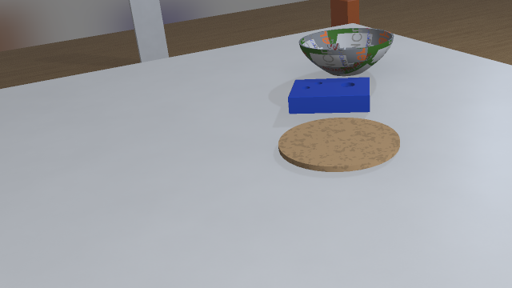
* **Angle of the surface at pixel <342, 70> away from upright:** 50°
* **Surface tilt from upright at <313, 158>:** 90°
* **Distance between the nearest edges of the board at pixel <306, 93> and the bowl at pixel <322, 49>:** 0.029m
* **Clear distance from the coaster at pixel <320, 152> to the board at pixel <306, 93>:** 0.021m
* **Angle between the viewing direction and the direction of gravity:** 66°
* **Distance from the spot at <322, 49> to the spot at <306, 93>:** 0.138m
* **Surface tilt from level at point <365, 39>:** 57°
